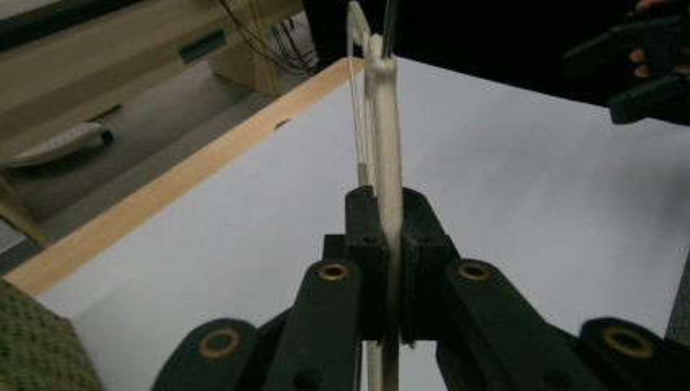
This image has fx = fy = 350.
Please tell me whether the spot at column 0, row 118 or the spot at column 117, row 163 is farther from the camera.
The spot at column 117, row 163 is deeper.
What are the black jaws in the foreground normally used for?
Gripping and holding objects
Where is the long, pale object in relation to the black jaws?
It is between the two black jaws.
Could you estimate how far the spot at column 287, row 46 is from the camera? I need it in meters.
About 1.87 m.
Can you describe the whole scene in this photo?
A black gripper with brass-coloured rings at its joints is holding a long, pale object upright over a white surface with a wooden edge. Beyond it are wooden furniture, some dark cables and a grey floor. At the upper right, part of a hand can be seen near some black parts.
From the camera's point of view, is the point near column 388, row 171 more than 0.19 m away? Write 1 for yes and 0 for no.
0
